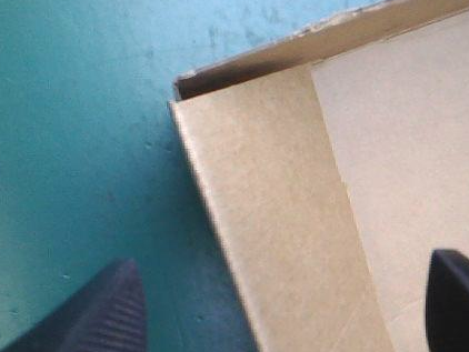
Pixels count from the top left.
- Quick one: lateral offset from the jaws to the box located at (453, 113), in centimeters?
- Right: 9.5 cm
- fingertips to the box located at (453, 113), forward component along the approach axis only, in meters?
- 0.187 m
